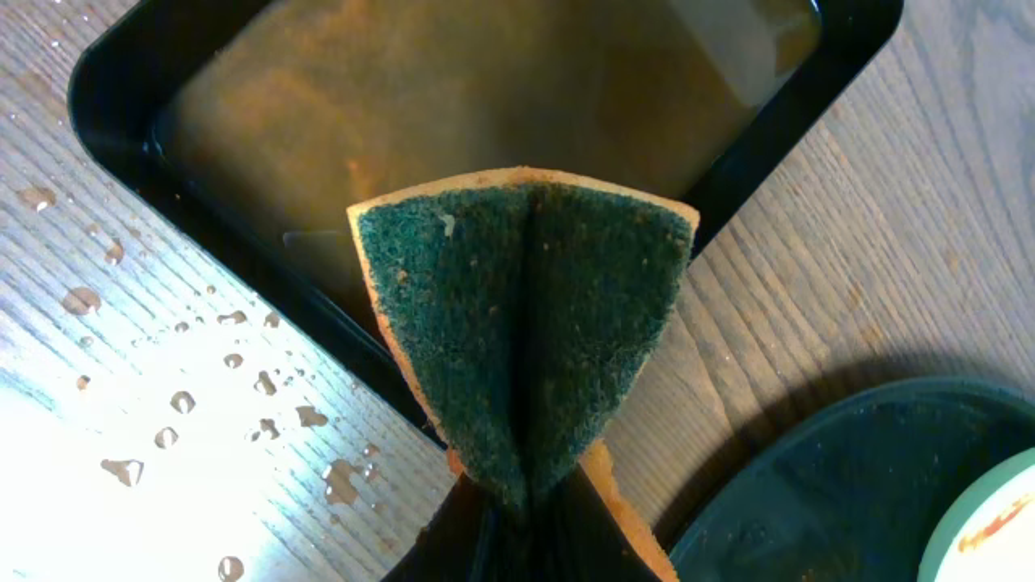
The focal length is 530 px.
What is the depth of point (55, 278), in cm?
18.9
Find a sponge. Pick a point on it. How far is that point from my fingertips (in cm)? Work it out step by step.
Where the fingertips would meet: at (516, 477), depth ≈ 9.5 cm
Sponge: at (523, 259), depth ≈ 7.8 cm
Forward = object depth − fingertip depth = 7.8 − 9.5 = -1.7 cm
Right of the fingertips ≈ 0.1 cm
Down from the fingertips ≈ -3.9 cm
Total distance = √(forward² + right² + down²) = √((-1.7)² + 0.1² + (-3.9)²) = 4.3 cm
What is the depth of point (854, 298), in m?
0.281
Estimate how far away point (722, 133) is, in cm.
24.4
